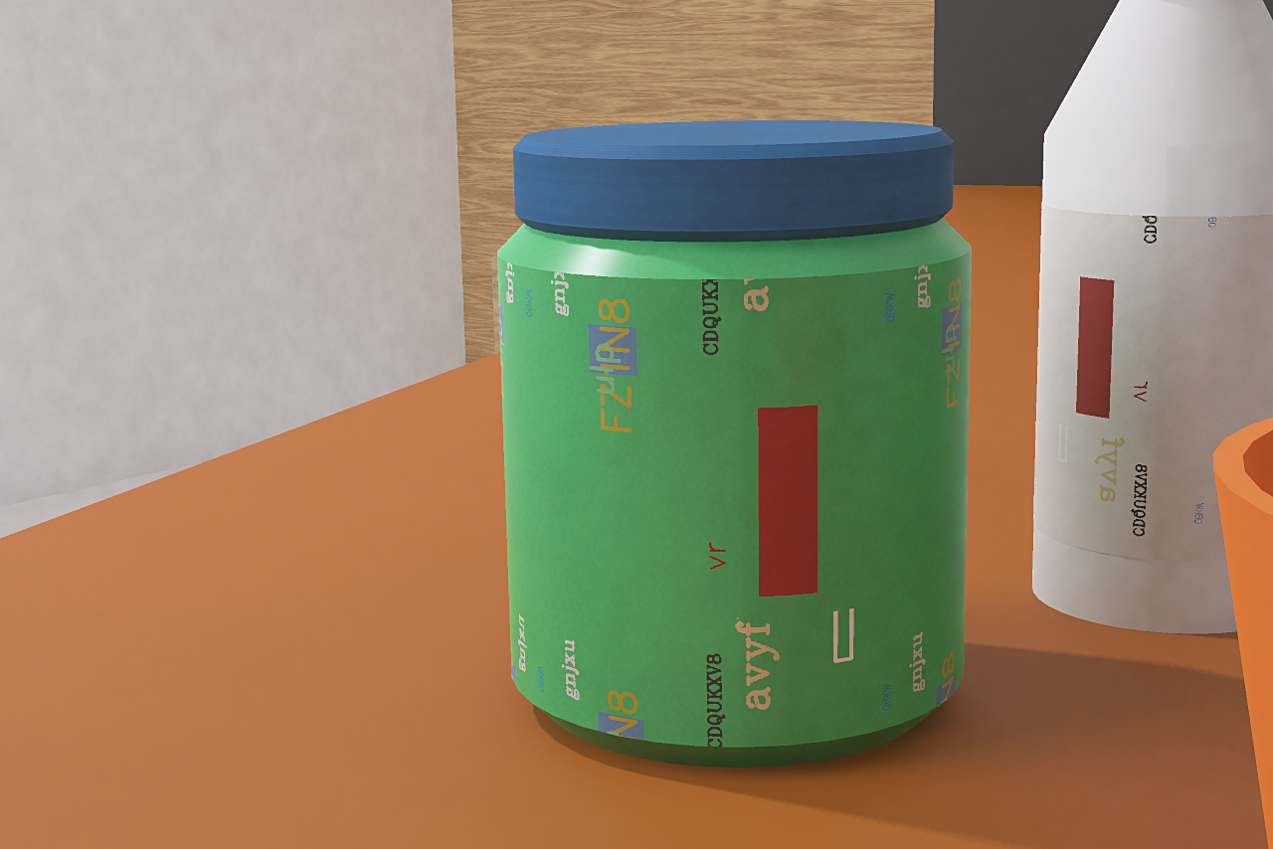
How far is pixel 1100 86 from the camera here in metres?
0.37

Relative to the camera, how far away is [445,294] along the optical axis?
452.4 cm

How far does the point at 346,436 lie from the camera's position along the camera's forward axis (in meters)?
0.56

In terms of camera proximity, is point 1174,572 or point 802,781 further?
point 1174,572

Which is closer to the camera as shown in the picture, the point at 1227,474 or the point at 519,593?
the point at 1227,474

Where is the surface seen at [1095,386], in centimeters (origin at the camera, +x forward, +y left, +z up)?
(37.1, -9.1, 0.8)

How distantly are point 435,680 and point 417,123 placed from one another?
4.13 metres

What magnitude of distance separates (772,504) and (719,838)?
2.05 inches

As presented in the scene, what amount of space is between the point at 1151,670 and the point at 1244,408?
5.5 centimetres

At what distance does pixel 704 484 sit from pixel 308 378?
158.23 inches

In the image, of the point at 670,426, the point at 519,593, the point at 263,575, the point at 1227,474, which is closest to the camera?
the point at 1227,474

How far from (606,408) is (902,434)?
4.8 centimetres

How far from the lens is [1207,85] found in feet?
1.16

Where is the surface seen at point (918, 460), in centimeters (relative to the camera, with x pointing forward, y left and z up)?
(30.4, -4.6, -0.6)

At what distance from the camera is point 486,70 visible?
4.38 m

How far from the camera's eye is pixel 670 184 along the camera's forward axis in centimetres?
28.9

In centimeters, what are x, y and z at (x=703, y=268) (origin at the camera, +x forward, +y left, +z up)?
(28.8, -1.0, 2.4)

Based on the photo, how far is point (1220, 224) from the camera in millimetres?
355

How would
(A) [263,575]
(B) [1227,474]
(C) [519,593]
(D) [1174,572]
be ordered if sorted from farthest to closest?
(A) [263,575], (D) [1174,572], (C) [519,593], (B) [1227,474]

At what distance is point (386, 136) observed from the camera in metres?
4.32

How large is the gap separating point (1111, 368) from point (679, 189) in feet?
0.39

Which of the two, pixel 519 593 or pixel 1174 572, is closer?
pixel 519 593

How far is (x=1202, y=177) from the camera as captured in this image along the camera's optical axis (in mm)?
353
